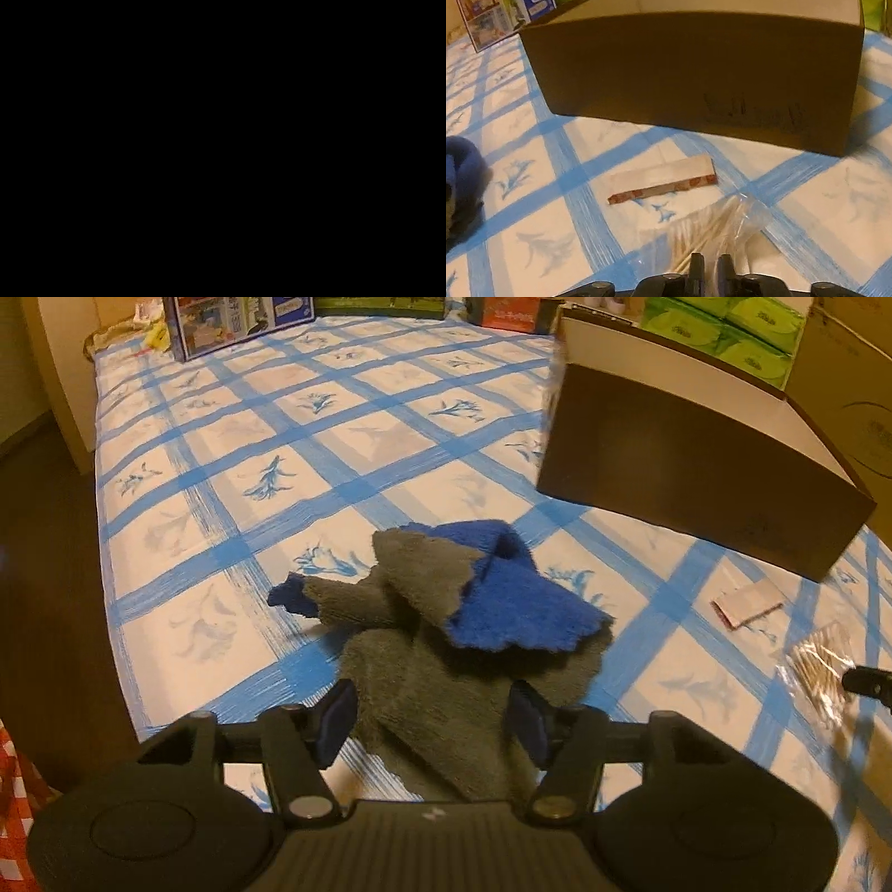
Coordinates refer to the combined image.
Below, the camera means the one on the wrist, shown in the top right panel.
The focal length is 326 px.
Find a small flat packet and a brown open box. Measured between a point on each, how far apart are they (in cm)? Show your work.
Small flat packet: at (663, 179), depth ≈ 25.4 cm
Brown open box: at (693, 66), depth ≈ 24.9 cm
Gap across the image ≈ 9.3 cm
Depth gap = 25.4 - 24.9 = 0.5 cm
Distance = √(gap across the image² + depth gap²) = √(9.3² + 0.5²) = 9.3 cm
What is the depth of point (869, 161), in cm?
25.3
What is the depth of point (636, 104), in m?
0.304
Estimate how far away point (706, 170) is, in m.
0.254
